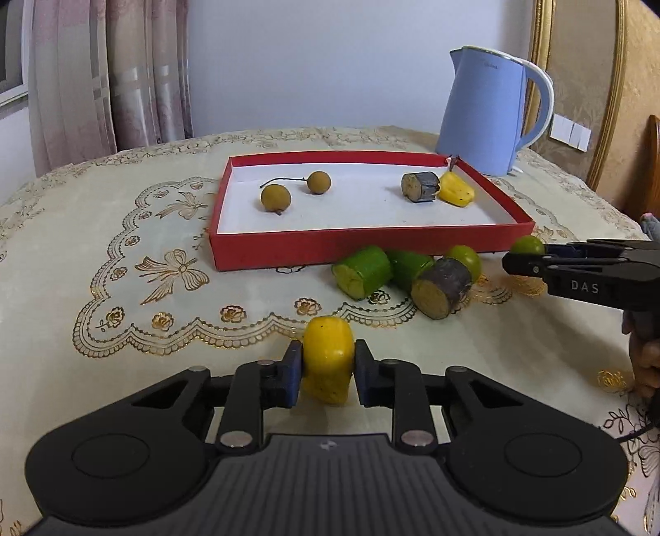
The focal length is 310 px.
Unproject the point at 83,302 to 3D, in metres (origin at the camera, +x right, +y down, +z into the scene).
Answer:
(-0.207, 0.024, 0.201)

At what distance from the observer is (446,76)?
0.93m

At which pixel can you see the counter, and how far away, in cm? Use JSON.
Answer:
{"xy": [124, 289], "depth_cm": 21.7}

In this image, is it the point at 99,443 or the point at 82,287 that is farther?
the point at 82,287

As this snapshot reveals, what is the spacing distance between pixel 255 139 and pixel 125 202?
262 millimetres

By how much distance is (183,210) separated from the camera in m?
0.31

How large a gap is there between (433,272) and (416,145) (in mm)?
446

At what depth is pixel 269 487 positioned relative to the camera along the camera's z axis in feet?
0.15

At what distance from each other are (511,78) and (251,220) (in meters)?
0.49

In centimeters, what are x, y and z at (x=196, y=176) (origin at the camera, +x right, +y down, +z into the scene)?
(-18.3, -13.5, 38.7)

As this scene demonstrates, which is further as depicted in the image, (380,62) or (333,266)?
(380,62)

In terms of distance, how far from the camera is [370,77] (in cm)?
97.4

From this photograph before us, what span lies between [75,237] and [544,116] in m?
0.74

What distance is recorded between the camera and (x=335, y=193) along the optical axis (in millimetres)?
351

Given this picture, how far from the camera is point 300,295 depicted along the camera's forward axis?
0.23m

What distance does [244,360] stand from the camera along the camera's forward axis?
0.18m

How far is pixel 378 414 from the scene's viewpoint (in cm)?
15.7

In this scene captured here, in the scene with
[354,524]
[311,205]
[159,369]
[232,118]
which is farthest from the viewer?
[232,118]
